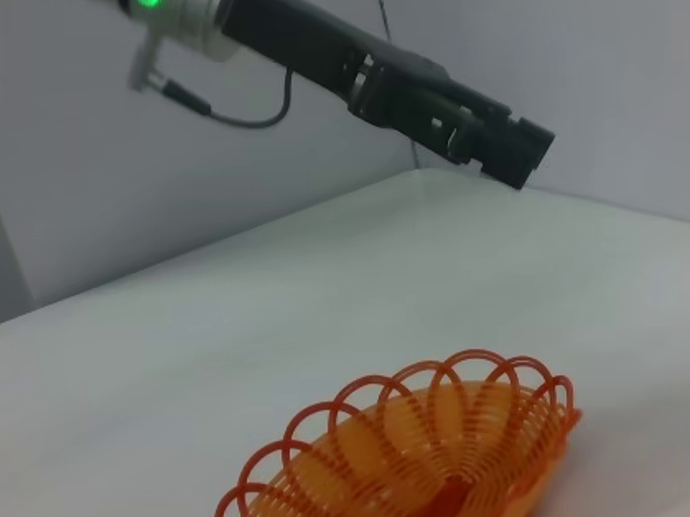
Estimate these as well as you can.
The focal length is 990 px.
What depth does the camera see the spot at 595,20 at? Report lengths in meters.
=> 0.720 m.
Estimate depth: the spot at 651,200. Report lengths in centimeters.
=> 74.5 cm from the camera.
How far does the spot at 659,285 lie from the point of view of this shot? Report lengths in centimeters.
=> I'd estimate 63.6 cm.
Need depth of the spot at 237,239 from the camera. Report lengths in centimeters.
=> I'd estimate 95.2 cm.
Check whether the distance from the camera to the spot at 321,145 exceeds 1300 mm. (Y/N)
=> N
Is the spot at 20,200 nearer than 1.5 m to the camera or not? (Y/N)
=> Y
